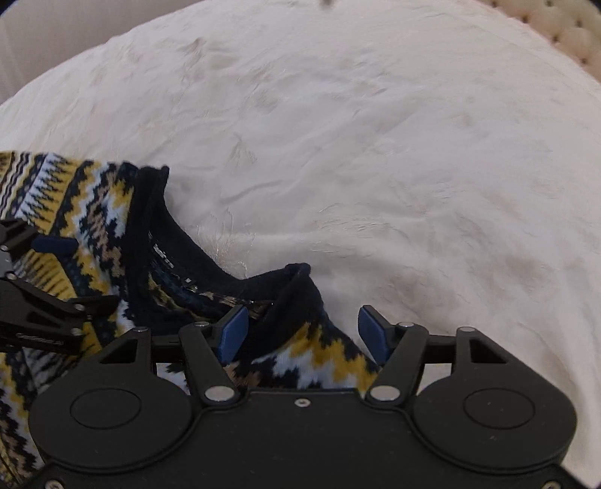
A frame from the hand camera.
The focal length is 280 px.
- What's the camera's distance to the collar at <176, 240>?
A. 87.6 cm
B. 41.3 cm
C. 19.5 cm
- C. 19.5 cm
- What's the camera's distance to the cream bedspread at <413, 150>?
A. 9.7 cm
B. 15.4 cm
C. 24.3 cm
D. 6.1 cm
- C. 24.3 cm
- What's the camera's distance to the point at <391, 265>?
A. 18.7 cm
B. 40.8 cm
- A. 18.7 cm
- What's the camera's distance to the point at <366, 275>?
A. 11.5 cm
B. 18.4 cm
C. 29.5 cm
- B. 18.4 cm
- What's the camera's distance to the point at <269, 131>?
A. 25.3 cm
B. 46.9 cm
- A. 25.3 cm
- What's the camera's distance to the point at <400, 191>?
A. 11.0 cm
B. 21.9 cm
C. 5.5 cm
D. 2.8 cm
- B. 21.9 cm
